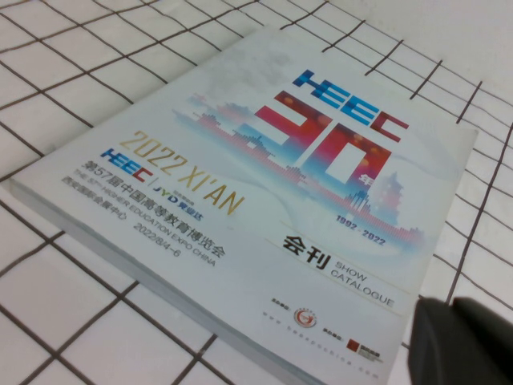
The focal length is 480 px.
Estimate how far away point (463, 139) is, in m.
0.43
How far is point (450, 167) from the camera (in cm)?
39.6
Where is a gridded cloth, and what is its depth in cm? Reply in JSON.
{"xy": [81, 59], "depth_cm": 34.8}
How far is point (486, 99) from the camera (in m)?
0.49
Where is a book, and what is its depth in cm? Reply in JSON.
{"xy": [273, 192], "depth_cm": 29.9}
